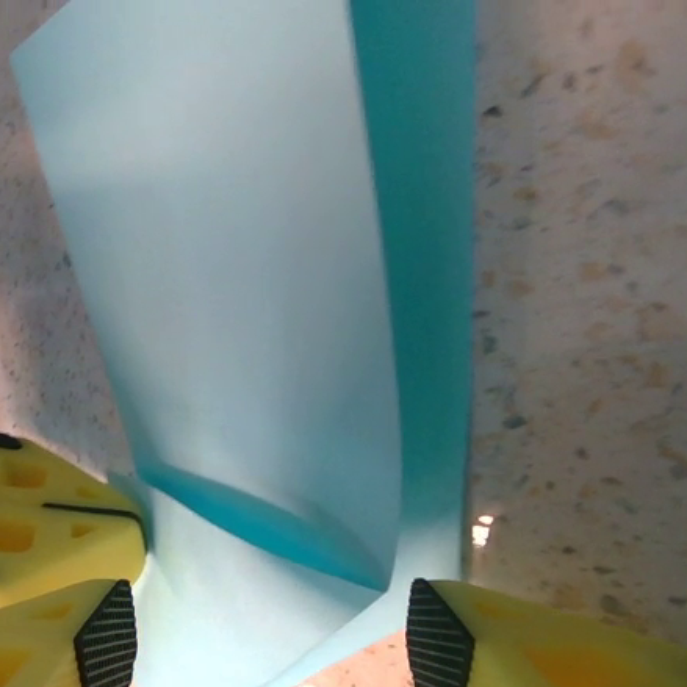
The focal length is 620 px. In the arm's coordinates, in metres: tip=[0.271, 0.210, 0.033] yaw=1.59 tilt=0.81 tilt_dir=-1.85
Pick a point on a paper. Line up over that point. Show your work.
Paper: pixel (330, 407)
Going straight down, the gripper lands at: (339, 567)
Error right in the image ~ -0.002 m
Error up in the image ~ 0.027 m
Image right, in the arm's axes = (cos(yaw), sin(yaw)) = (cos(1.59), sin(1.59)) = (-0.019, 1.000)
Image up, in the arm's axes = (-sin(yaw), cos(yaw)) = (-1.000, -0.019)
Move = error right * image right + error up * image up = -0.002 * (-0.019, 1.000) + 0.027 * (-1.000, -0.019) = (-0.027, -0.003) m
Goal = tip + move = (0.271, 0.210) + (-0.027, -0.003) = (0.244, 0.207) m
Distance to move = sqrt((-0.027)**2 + (-0.003)**2) = 0.027 m
Already lined up (within 0.02 m)? 0.027 >= 0.02, so no
